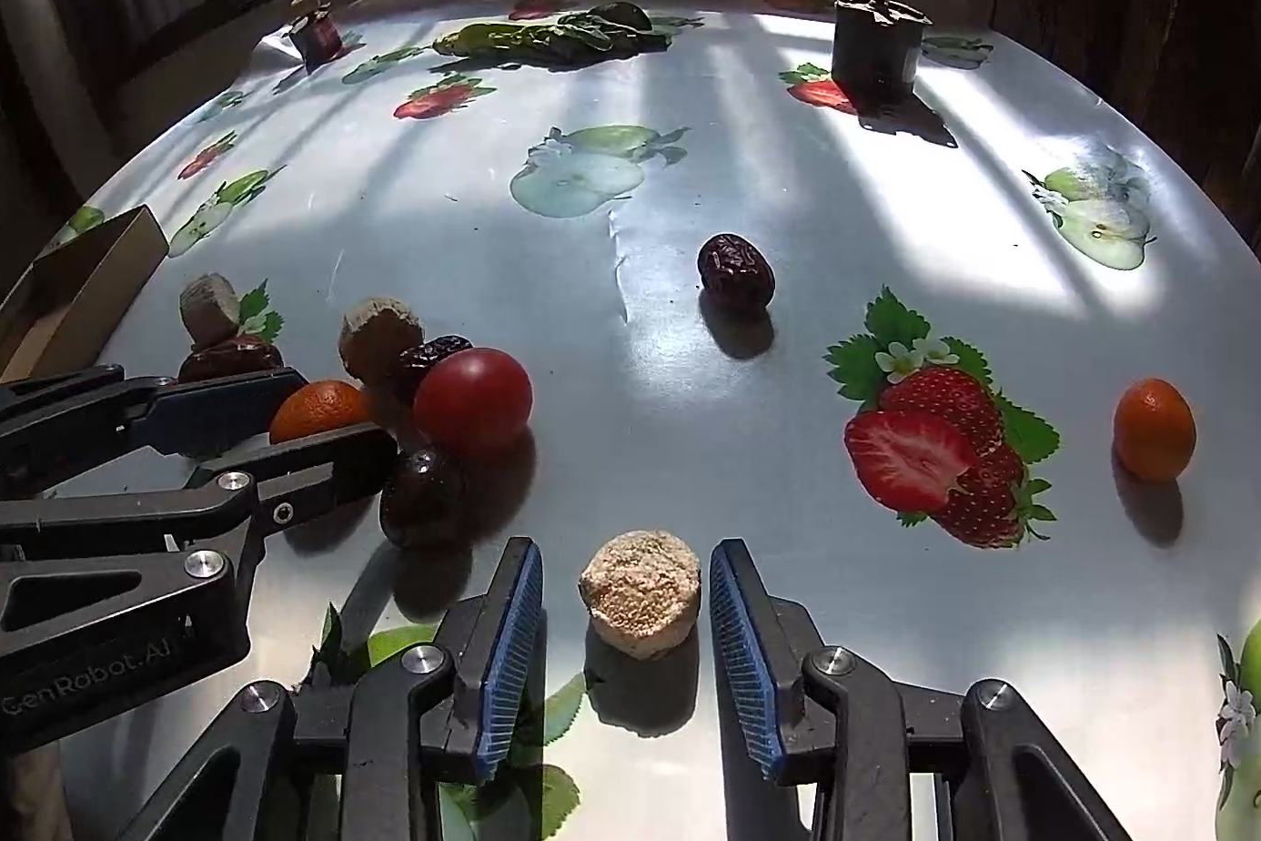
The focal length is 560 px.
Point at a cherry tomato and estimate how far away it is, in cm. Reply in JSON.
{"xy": [475, 400], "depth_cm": 13.3}
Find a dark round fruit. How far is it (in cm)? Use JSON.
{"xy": [425, 495], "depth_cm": 12.6}
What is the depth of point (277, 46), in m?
0.51
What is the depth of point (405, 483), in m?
0.13
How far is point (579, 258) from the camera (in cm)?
19.9
